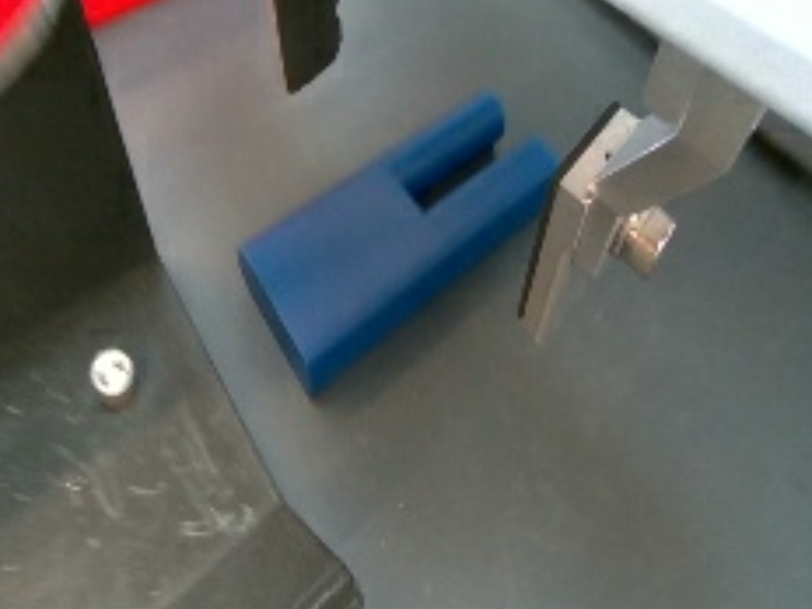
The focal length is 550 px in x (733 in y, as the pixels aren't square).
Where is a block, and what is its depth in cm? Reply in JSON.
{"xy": [337, 274], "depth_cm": 15.3}
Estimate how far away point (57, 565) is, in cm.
12.0
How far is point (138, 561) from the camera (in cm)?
12.2
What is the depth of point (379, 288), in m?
0.152
